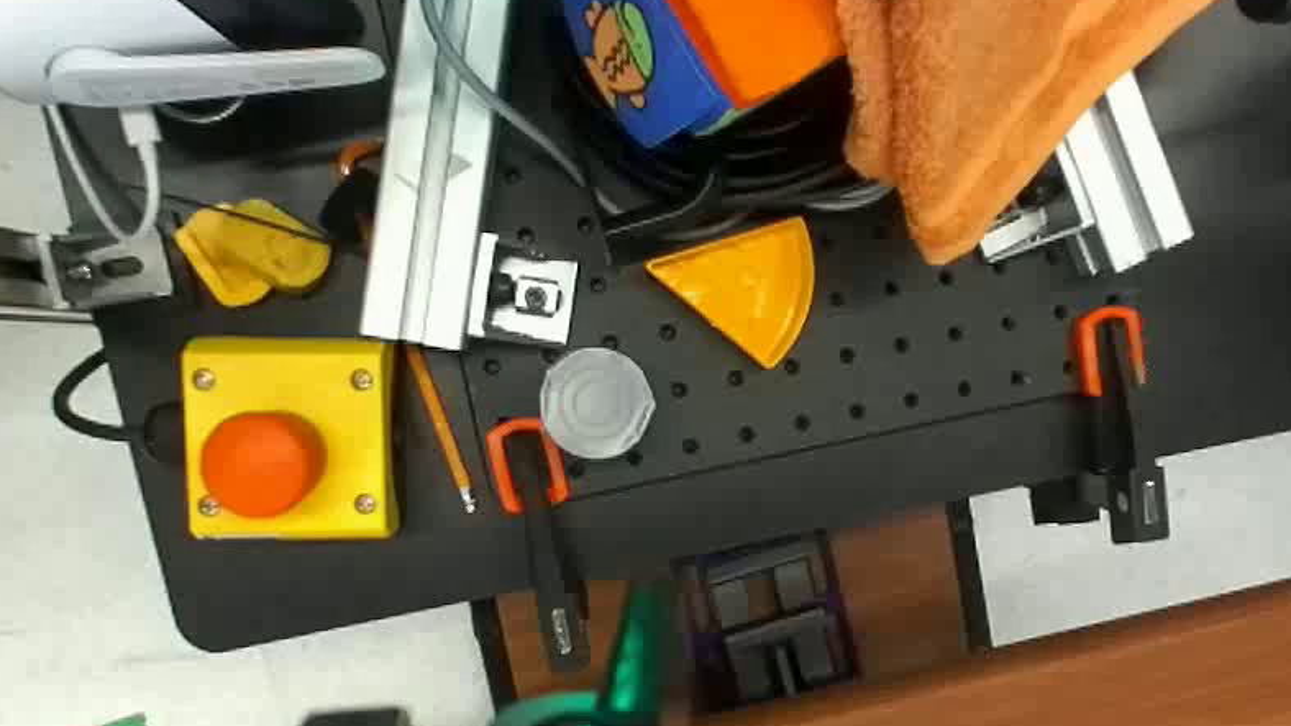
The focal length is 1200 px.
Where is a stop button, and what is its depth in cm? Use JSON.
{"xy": [263, 462], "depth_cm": 44.3}
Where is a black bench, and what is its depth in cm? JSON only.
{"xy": [899, 440], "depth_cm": 53.0}
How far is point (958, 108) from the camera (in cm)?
39.4
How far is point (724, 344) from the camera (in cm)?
51.1
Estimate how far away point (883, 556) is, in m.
0.802
